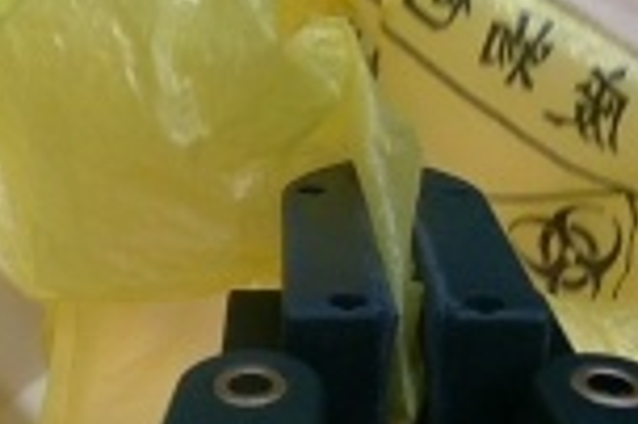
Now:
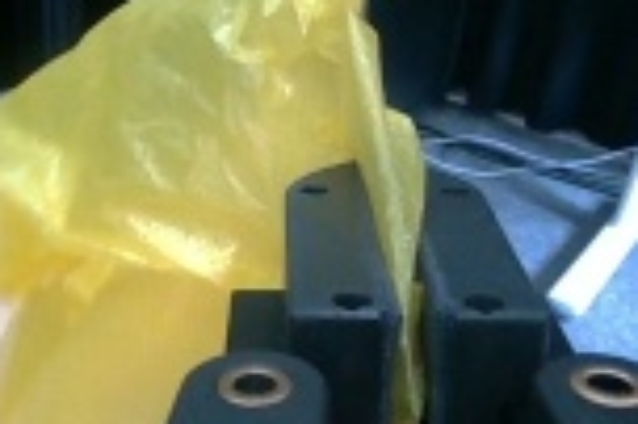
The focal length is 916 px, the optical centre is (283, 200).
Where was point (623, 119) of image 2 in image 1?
out of view
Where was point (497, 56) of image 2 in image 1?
out of view
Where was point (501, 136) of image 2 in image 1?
out of view
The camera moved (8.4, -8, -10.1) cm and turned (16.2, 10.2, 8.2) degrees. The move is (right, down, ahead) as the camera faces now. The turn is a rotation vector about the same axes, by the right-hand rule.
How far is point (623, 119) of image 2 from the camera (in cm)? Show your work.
Same point in image 1: out of view, so can't triangulate
Depth by eye ≈ 217.6 cm
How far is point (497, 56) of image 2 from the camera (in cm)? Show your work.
Same point in image 1: out of view, so can't triangulate
Depth by eye ≈ 227.3 cm
